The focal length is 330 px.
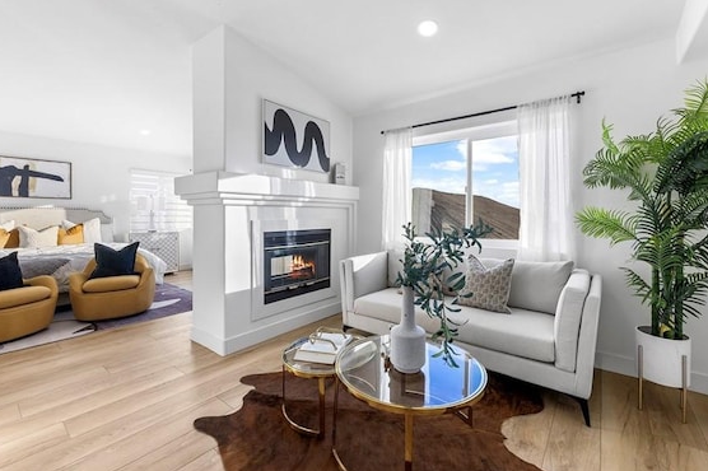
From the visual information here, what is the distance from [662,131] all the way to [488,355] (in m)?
1.97

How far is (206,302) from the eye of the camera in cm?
282

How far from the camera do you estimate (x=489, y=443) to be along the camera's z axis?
167 cm

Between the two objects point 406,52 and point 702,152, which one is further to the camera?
point 406,52

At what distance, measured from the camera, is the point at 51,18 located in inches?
104

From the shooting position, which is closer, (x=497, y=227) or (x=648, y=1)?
(x=648, y=1)

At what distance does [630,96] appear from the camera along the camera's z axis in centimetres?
237

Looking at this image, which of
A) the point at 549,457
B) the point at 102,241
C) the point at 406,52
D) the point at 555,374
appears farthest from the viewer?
the point at 102,241

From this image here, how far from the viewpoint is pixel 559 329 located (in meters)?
1.88

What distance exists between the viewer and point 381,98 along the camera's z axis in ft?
11.6

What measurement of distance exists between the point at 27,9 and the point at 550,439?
459 centimetres

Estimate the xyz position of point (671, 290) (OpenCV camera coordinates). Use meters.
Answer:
(1.85, 0.32, 1.89)

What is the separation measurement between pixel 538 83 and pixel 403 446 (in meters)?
2.91

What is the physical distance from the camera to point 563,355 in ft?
6.14

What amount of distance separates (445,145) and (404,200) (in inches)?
27.8

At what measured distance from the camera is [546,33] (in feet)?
7.76

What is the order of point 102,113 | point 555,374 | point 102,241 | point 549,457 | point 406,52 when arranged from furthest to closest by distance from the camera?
1. point 102,241
2. point 102,113
3. point 406,52
4. point 555,374
5. point 549,457

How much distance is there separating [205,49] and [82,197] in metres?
4.26

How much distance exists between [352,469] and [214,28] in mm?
3195

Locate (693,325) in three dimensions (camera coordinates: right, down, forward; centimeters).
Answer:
(227, 60, 219)

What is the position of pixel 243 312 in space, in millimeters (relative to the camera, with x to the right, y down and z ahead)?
(-926, 646, 2810)

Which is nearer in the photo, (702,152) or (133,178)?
(702,152)

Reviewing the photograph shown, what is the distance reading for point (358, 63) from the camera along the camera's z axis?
300cm
